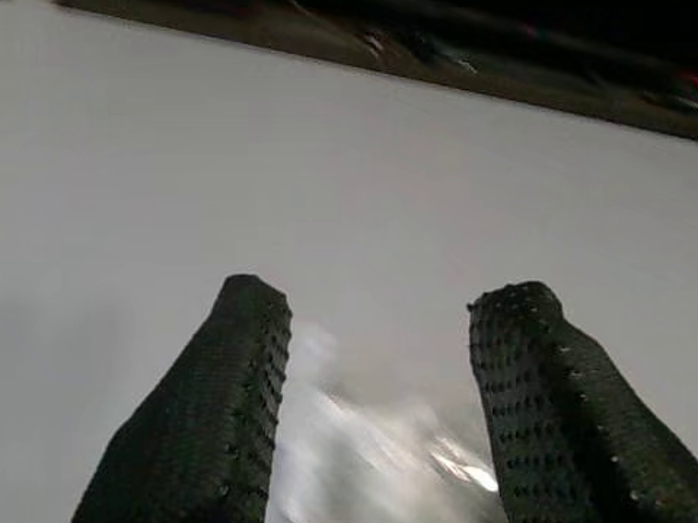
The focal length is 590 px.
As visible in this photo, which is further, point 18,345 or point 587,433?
point 18,345

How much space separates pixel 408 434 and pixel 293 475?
0.174 ft

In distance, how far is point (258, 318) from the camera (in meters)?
0.08

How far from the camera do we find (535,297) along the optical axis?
91 millimetres

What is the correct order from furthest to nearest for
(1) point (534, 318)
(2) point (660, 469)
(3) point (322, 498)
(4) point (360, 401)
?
1. (4) point (360, 401)
2. (3) point (322, 498)
3. (1) point (534, 318)
4. (2) point (660, 469)

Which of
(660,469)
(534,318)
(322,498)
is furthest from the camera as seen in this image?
(322,498)

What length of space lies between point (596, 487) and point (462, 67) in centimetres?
107.8

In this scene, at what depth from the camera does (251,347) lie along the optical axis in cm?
7.6

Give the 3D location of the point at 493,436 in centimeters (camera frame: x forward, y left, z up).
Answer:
(9.5, -2.3, -2.8)

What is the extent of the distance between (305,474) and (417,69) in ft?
3.01

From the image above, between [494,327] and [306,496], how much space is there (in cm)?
12.8

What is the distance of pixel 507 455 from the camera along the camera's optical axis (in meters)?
0.09

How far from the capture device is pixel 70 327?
0.24 meters

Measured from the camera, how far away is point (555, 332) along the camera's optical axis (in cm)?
8.1

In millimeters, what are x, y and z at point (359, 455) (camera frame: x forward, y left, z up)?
(200, -3, -65)

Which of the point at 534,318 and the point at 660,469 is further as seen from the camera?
the point at 534,318

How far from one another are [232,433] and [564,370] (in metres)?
0.04

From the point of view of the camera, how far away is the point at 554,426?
2.81 inches

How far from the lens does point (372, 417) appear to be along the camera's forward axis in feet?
0.79

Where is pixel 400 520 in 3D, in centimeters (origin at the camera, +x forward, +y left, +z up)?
(19.8, -1.7, -8.6)

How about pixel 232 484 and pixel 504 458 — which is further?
pixel 504 458

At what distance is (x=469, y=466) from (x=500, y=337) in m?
0.15

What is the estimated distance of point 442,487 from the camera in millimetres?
214
